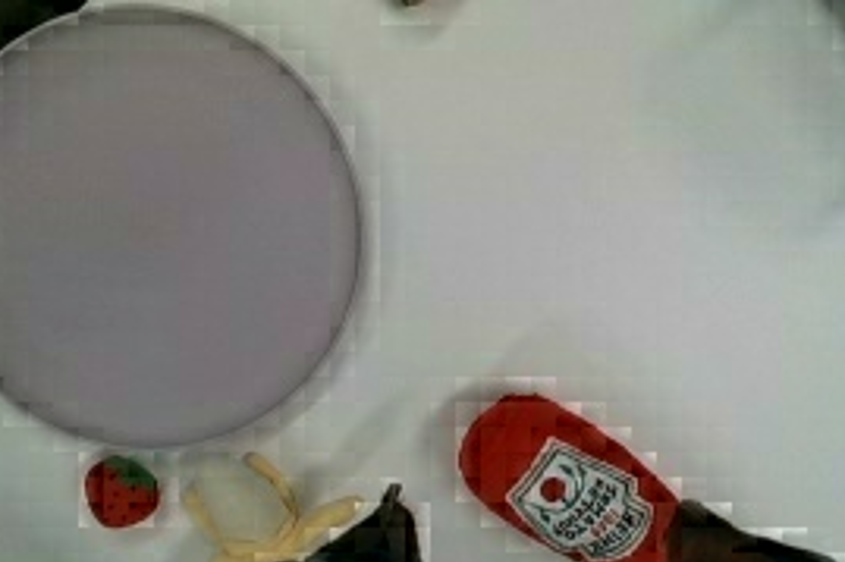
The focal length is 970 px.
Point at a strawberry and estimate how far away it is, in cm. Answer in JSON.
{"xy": [120, 488], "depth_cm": 55.2}
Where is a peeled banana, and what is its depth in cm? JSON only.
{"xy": [256, 525], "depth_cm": 54.9}
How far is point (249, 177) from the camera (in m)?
0.523
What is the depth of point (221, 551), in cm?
55.5
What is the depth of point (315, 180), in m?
0.527
